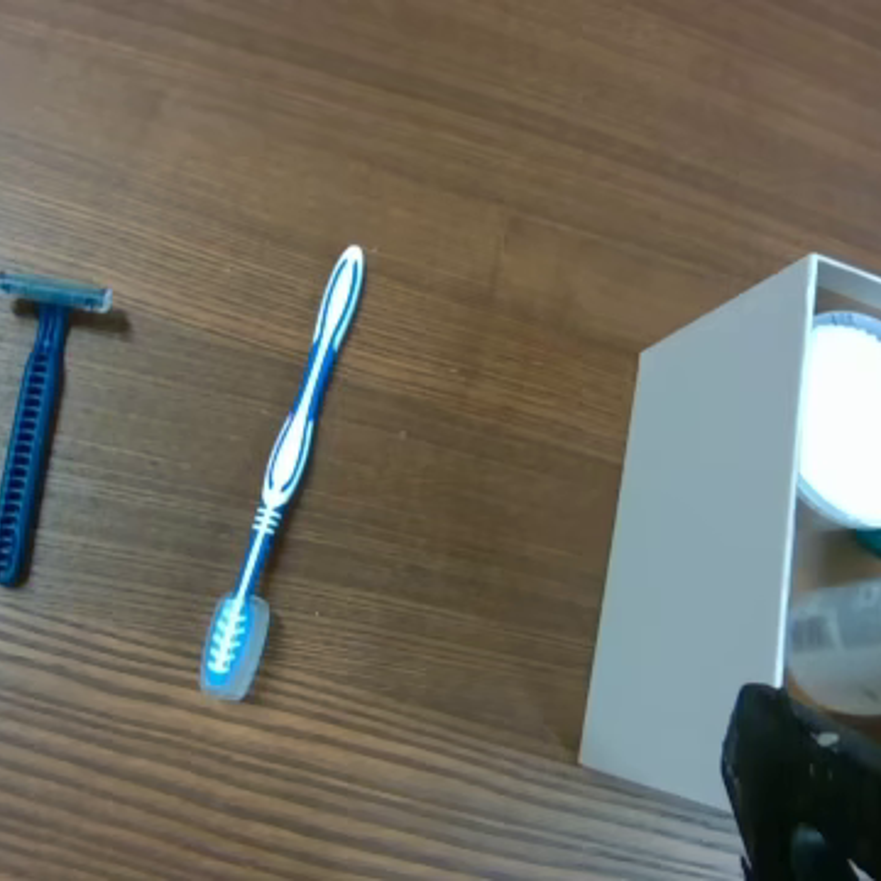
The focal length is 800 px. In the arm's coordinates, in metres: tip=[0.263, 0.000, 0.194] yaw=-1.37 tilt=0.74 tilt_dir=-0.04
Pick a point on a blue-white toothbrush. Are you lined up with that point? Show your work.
Blue-white toothbrush: at (236, 637)
Where the gripper would land, going straight down: (225, 674)
Gap right in the picture ≈ 0.004 m
Gap up in the picture ≈ 0.013 m
Picture right, in the arm's axes = (cos(yaw), sin(yaw)) = (cos(-1.37), sin(-1.37)) = (0.199, -0.980)
Picture up, in the arm's axes = (-sin(yaw), cos(yaw)) = (0.980, 0.199)
Move = gap right × picture right + gap up × picture up = 0.004 × (0.199, -0.980) + 0.013 × (0.980, 0.199) = (0.014, -0.001) m
New position = tip + move = (0.263, 0.000) + (0.014, -0.001) = (0.277, -0.001) m
Distance to move = √(0.014² + (-0.001)²) = 0.014 m
Lined up (within 0.02 m)? 0.014 < 0.02, so yes
